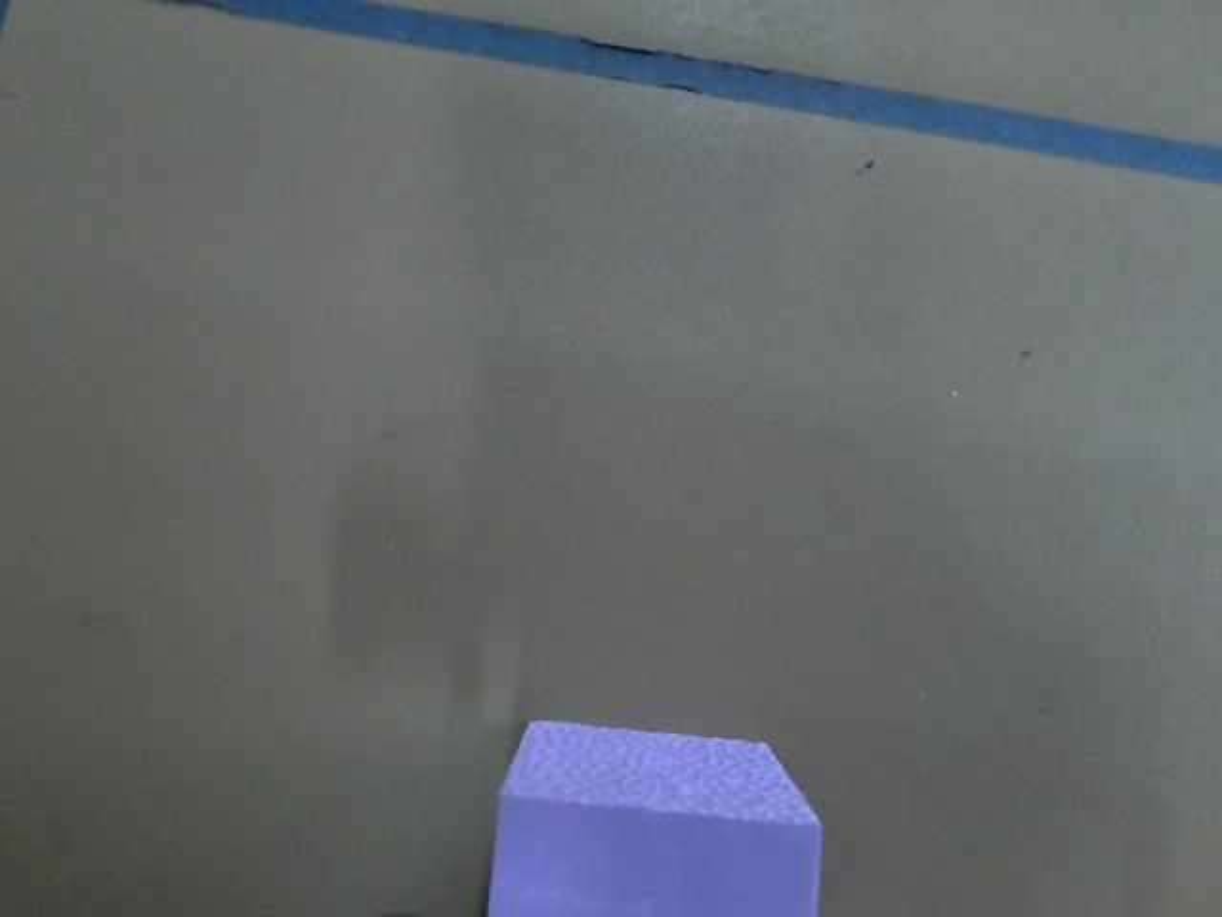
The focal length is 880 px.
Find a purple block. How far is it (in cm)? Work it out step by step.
Position in the image: (621, 822)
Opposite edges: (499, 819), (816, 819)
Size in the image = 816 - 499 = 317 px
Actual size ≈ 5.9 cm
Distance from the camera = focal length * actual size / size in the image = 880 * 5.9 / 317 = 16.4 cm
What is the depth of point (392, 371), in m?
0.232
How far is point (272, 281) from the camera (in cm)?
23.4
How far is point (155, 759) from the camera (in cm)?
22.4
